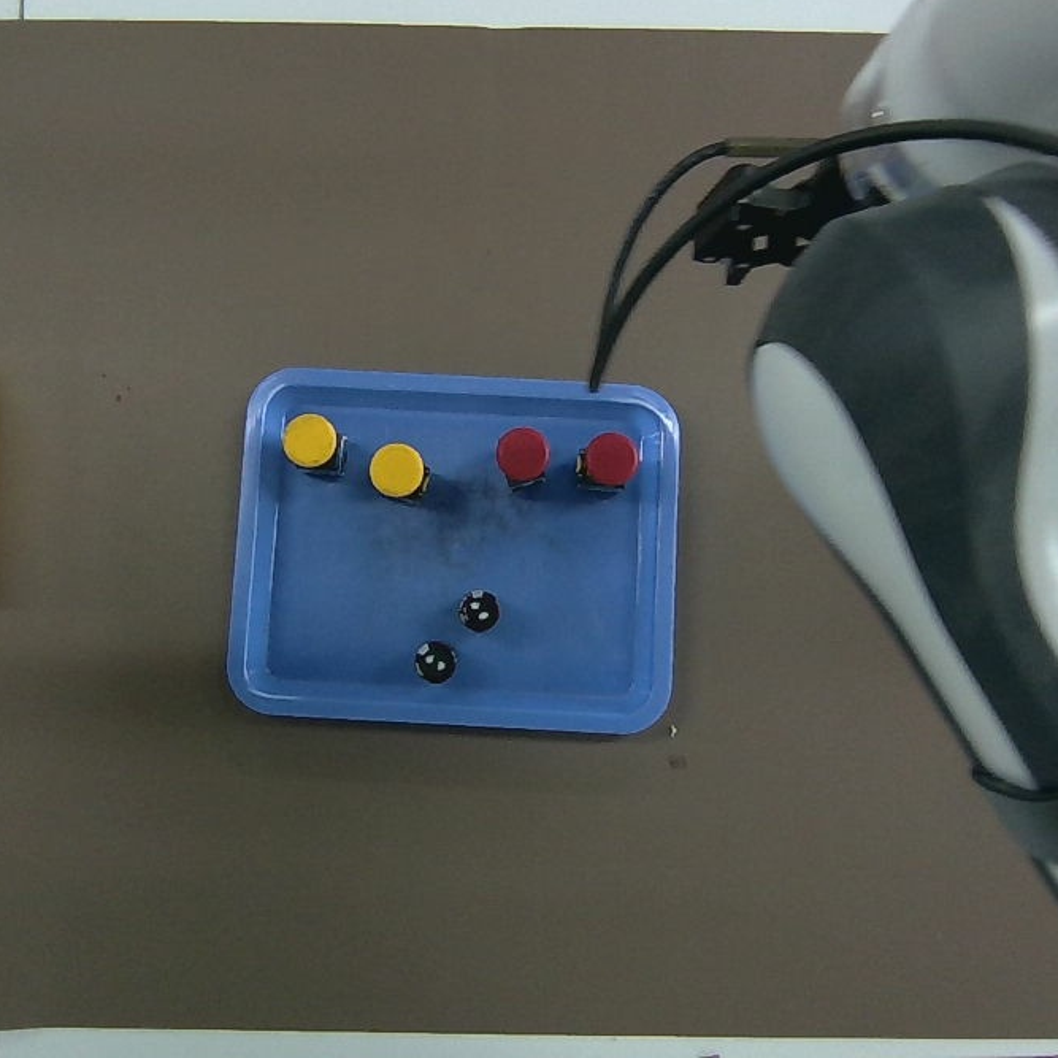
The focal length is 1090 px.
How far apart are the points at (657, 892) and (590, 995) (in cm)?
9.0
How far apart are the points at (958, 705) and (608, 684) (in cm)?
57.0
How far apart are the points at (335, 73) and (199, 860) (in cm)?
63.1
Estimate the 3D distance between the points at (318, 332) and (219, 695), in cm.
29.7
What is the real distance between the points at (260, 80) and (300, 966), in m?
0.699
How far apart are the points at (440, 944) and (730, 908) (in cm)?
22.0
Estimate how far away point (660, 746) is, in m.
0.836
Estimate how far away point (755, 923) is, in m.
0.817
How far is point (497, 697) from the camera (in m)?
0.824
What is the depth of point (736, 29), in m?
0.899
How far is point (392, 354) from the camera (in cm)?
87.2
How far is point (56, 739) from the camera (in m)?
0.836
